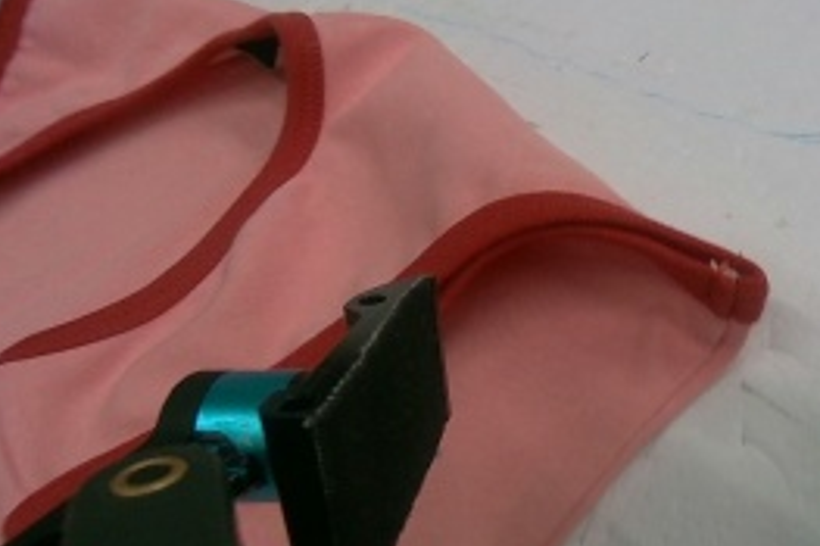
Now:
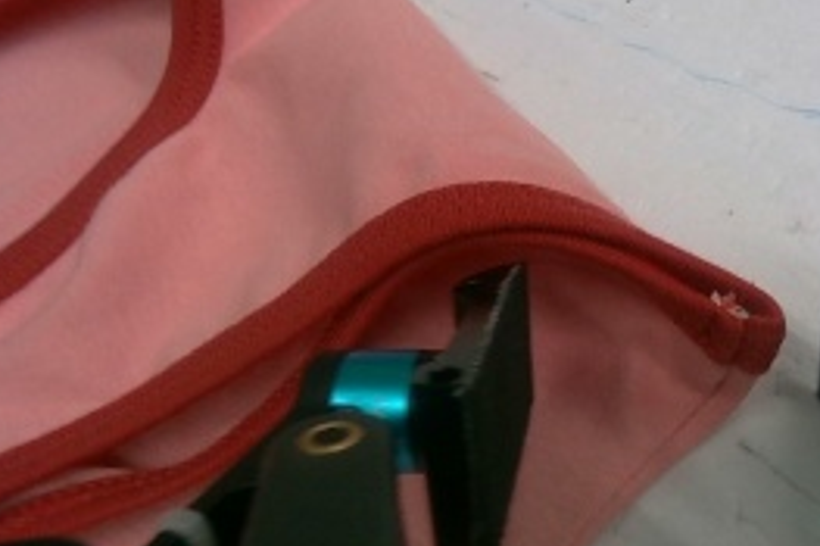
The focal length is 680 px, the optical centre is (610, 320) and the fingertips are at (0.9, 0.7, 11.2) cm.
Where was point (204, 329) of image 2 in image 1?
[321, 320]
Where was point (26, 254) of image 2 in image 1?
[182, 275]
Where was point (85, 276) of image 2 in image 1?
[230, 287]
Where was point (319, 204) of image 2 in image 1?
[408, 221]
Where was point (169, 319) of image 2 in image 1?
[294, 315]
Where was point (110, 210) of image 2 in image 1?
[245, 239]
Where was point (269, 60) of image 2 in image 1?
[361, 120]
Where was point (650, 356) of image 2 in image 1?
[667, 319]
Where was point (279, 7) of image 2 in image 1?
[365, 80]
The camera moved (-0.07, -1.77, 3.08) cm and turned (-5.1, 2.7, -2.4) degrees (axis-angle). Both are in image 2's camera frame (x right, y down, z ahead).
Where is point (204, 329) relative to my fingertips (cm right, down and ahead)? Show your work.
Same point in image 1: (321, 320)
Lens distortion: small
With the camera's turn undone = (321, 320) rotated by (5.1, -2.7, 2.4) degrees = (282, 246)
Disparity in y = 246 − 329 = -83 px
Pixels from centre = 246 − 320 = -74 px
Depth = (focal length × move down − pixels from centre × move ahead) / disparity = (680 × (-1.77) − (-74) × 3.08) / (-83) = (-1203.6 − (-227.92)) / (-83) = -975.68 / (-83) = 11.8 cm
Right of the camera = (x − centre x) × depth / focal length = (204 − 610) × 11.8 / 680 = -7.0 cm
Down from the camera = (y − centre y) × depth / focal length = (329 − 320) × 11.8 / 680 = 0.2 cm
From the fingertips = (right, down, depth) − fingertips = (-7.0, 0.2, 11.8) − (0.9, 0.7, 11.2) = (-7.9, -0.5, 0.6) cm
Between the fingers? no
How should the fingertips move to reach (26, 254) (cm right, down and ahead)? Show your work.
Same point in image 1: (182, 275)
Lens distortion: small
With the camera's turn undone = (182, 275) rotated by (5.1, -2.7, 2.4) degrees = (134, 192)
Disparity in x = 134 − 26 = 108 px
Pixels from centre = 134 − 610 = -476 px
Depth = (focal length × move right − pixels from centre × move ahead) / disparity = (680 × (-0.07) − (-476) × 3.08) / 108 = (-47.6 − (-1466.08)) / 108 = 1418.48 / 108 = 13.1 cm
Right of the camera ≈ -11.4 cm
Down from the camera ≈ -1.3 cm
From the fingertips = (right, down, depth) − fingertips = (-11.4, -1.3, 13.1) − (0.9, 0.7, 11.2) = (-12.3, -2.0, 1.9) cm
Between the fingers? no
